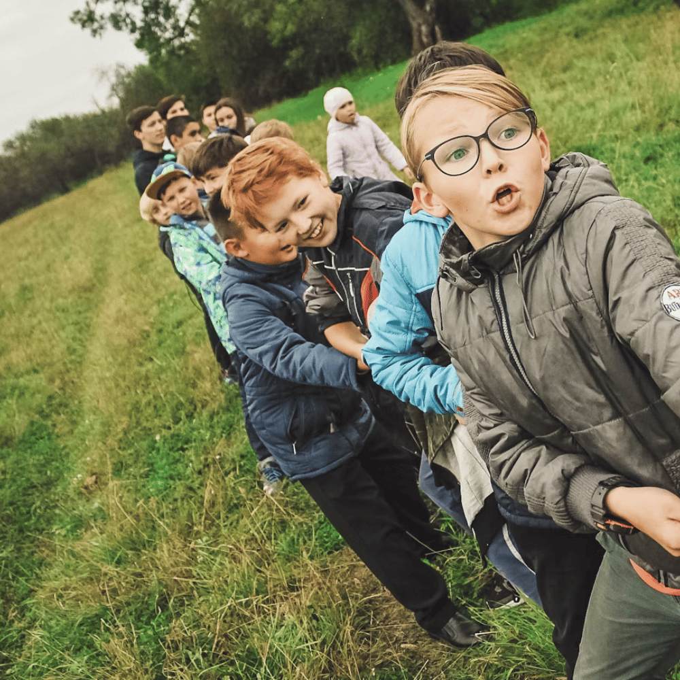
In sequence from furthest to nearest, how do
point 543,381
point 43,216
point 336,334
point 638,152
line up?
point 43,216 → point 638,152 → point 336,334 → point 543,381

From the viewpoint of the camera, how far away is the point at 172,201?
14.4ft

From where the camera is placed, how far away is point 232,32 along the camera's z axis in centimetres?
3869

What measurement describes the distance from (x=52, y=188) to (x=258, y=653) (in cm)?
4988

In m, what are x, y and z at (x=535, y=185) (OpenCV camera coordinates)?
(0.40, -0.32, 1.24)

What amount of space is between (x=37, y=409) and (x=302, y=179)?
6821 millimetres

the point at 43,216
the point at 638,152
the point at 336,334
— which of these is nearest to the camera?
the point at 336,334

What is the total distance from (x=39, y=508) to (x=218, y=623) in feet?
10.4

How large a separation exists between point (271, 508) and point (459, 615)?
1510 millimetres

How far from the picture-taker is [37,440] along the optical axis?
22.6 feet

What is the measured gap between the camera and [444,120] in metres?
1.31

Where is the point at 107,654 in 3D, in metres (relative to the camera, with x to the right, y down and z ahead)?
(-1.26, 1.70, 3.27)

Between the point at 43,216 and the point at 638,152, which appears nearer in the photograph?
the point at 638,152

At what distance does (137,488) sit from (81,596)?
3.86ft

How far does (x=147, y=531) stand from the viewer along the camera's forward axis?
406cm

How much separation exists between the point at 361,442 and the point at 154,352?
5416mm

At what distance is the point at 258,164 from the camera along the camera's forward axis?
2148mm

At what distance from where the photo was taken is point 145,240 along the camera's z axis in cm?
1441

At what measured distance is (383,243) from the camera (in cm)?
194

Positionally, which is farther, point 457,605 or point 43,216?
point 43,216

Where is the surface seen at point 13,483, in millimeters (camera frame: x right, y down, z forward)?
(-3212, 1410, 5961)

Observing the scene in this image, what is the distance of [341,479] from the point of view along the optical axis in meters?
2.62

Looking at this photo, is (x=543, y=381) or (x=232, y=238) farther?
(x=232, y=238)
